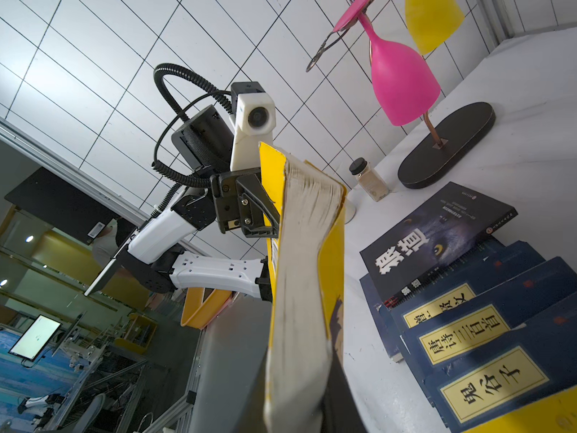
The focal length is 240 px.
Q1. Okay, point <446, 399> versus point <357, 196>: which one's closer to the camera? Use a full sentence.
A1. Looking at point <446, 399> and point <357, 196>, the camera sits closer to point <446, 399>.

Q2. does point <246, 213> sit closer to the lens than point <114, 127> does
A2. yep

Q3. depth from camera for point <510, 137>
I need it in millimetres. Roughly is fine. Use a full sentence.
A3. Along the camera's viewing axis, point <510, 137> is 417 mm out.

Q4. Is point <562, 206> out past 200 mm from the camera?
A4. yep

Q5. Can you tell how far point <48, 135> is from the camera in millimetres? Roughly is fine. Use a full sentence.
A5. The camera depth at point <48, 135> is 638 mm.

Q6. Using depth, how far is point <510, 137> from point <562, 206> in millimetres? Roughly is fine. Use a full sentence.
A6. In the real scene, point <510, 137> and point <562, 206> are separated by 172 mm, point to point.

